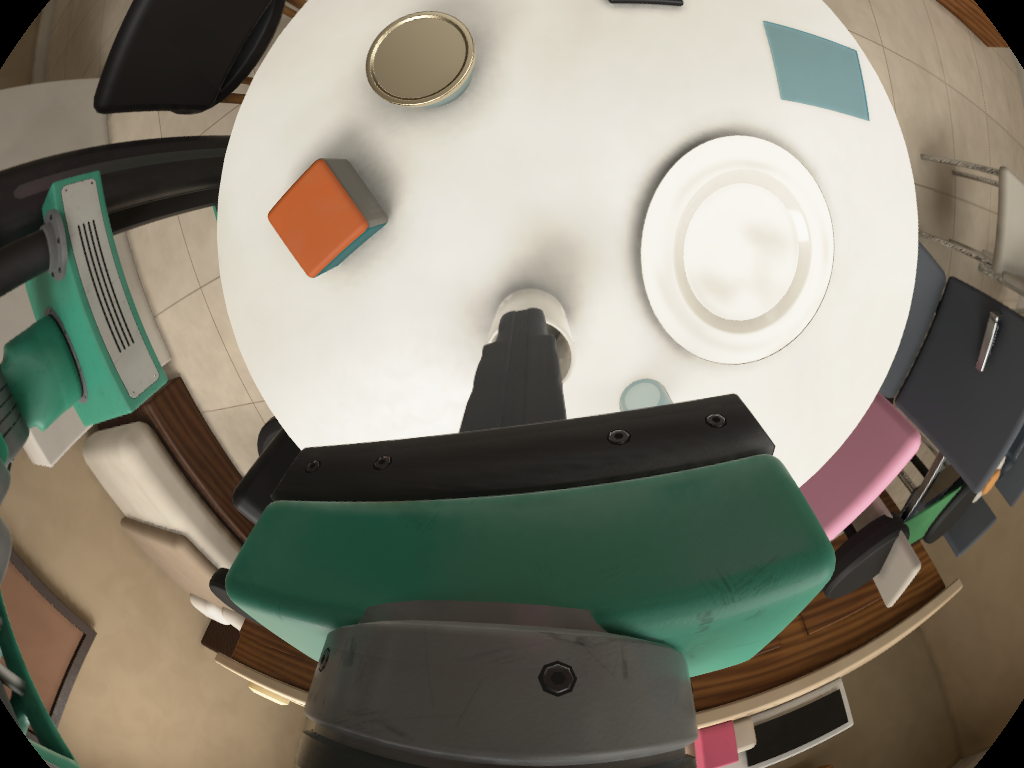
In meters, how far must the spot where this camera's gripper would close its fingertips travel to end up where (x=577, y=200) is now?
0.21

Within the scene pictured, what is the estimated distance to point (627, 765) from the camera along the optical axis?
0.02 meters

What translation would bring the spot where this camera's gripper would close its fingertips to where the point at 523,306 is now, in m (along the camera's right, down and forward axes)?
(0.003, -0.041, 0.127)

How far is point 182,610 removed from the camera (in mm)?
1669

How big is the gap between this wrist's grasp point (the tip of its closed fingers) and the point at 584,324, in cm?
21.6

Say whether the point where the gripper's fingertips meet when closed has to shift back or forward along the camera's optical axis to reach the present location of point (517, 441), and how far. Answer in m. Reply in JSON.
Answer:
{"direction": "back", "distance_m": 0.110}

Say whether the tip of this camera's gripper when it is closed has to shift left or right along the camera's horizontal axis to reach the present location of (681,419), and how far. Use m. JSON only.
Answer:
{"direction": "right", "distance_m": 0.027}

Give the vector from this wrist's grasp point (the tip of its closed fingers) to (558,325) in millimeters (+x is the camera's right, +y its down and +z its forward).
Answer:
(31, -21, 107)

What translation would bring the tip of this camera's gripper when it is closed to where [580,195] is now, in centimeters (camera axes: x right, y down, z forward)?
(5.9, -15.5, 13.0)

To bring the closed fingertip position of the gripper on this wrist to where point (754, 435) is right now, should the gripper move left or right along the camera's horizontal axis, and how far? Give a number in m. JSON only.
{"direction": "right", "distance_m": 0.040}

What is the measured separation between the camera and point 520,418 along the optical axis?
9.9cm

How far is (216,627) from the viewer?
1.85m

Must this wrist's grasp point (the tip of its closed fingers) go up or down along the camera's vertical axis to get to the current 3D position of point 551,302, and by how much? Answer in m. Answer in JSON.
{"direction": "up", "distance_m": 0.051}

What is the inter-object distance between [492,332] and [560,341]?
10.1 centimetres

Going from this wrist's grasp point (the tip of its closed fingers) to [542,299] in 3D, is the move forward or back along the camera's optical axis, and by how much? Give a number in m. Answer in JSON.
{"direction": "forward", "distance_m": 0.149}

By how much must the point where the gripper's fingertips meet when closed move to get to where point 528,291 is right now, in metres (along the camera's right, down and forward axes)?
(0.009, -0.065, 0.169)

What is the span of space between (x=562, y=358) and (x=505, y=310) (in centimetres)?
7.2

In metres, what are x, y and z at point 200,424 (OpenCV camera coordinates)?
(-1.715, 0.223, 1.468)

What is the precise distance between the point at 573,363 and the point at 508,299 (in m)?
0.10

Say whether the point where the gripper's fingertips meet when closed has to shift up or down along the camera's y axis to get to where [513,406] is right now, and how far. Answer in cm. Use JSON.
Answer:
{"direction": "down", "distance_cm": 3.3}
